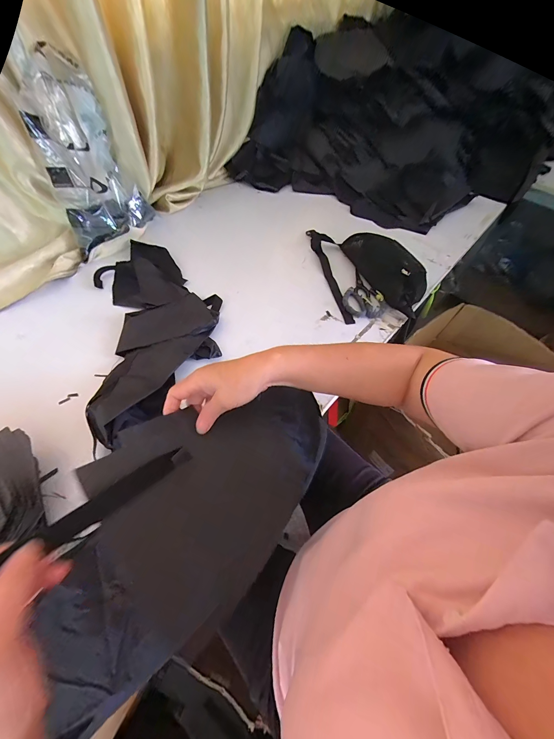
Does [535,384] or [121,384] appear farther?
[121,384]

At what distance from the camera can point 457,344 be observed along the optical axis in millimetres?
1085

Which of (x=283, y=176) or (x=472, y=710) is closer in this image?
(x=472, y=710)

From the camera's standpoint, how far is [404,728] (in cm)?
15.0

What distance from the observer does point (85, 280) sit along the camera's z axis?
0.689m

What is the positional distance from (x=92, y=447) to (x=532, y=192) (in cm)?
161.4

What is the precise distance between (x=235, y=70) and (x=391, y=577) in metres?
1.178

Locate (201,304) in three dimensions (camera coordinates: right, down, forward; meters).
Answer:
(-0.177, -0.152, 0.641)

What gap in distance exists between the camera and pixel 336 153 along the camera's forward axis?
0.970 meters

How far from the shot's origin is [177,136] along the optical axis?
79.1 centimetres

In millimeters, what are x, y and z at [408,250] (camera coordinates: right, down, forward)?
(361, -328, 756)

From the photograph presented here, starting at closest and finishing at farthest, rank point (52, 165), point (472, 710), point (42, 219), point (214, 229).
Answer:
point (472, 710), point (52, 165), point (42, 219), point (214, 229)

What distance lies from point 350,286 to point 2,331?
813 mm

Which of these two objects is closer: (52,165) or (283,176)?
(52,165)

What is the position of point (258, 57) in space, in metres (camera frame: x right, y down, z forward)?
(-0.054, -0.905, 0.796)

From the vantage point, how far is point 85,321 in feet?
2.064

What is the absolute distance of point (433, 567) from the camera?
7.77 inches

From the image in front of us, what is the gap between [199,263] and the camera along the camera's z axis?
36.11 inches

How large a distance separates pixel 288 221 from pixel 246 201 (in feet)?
0.504

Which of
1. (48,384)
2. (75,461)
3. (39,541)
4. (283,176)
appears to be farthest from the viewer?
(283,176)

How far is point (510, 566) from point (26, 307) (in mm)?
896

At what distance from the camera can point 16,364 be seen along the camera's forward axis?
1.846 ft

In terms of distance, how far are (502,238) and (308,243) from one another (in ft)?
4.195
